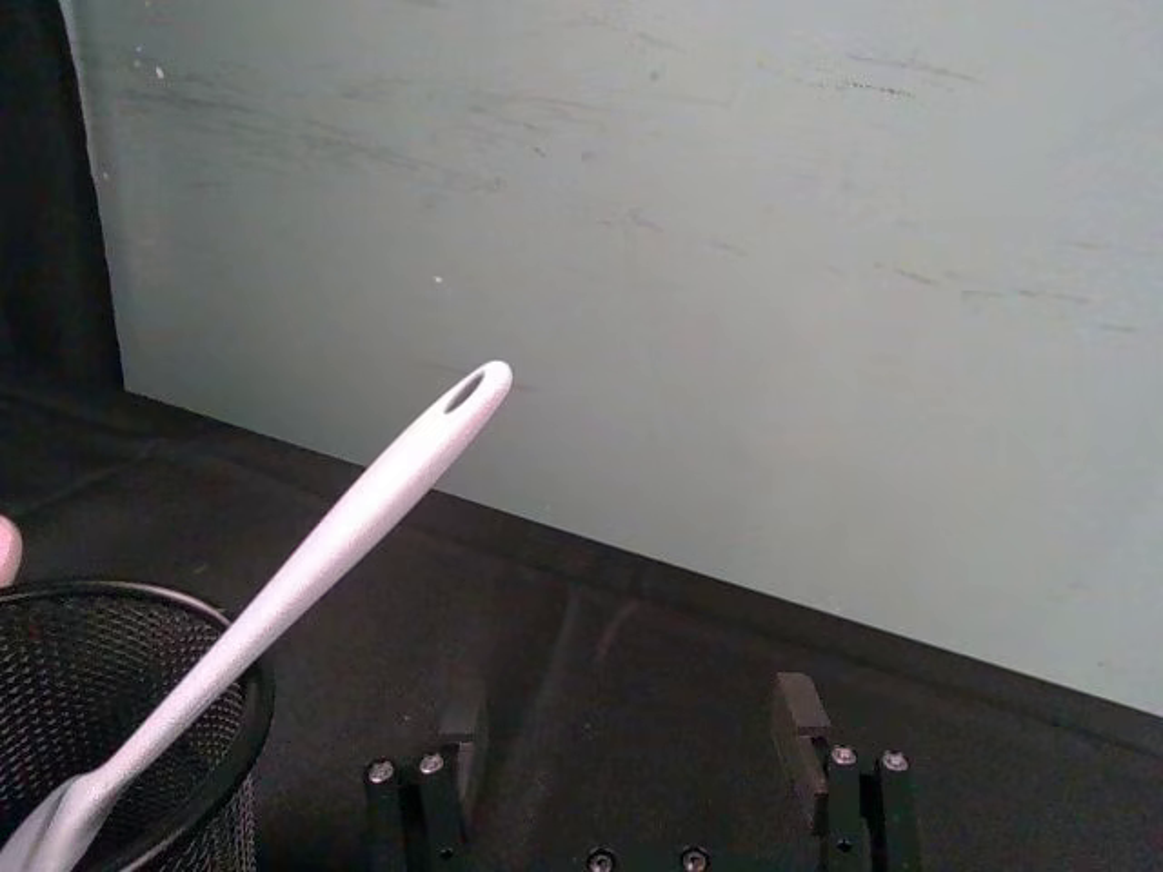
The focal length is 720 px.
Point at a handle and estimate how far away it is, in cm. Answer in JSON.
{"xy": [426, 449], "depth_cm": 14.8}
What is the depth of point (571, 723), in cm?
29.4
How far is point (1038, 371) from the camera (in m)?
0.584
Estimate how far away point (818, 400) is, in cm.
64.6
